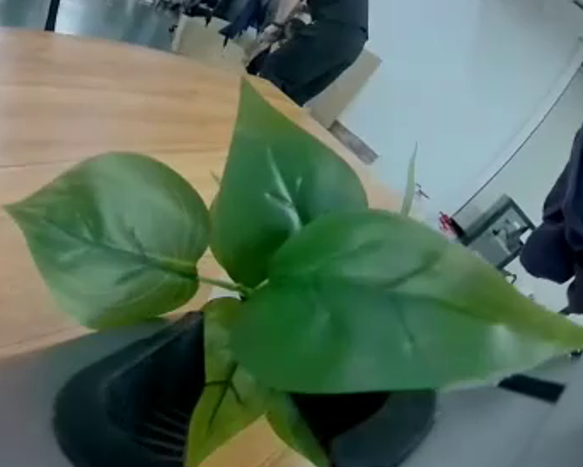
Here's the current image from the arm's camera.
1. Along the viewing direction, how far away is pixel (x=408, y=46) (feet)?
7.5
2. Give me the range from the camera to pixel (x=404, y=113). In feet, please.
8.4
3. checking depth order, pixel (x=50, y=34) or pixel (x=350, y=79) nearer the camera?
pixel (x=50, y=34)
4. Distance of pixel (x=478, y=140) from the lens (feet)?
7.5
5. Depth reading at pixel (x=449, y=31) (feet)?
6.7
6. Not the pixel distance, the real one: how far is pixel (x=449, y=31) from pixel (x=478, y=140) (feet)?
3.9
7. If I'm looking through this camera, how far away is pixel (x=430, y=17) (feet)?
6.7
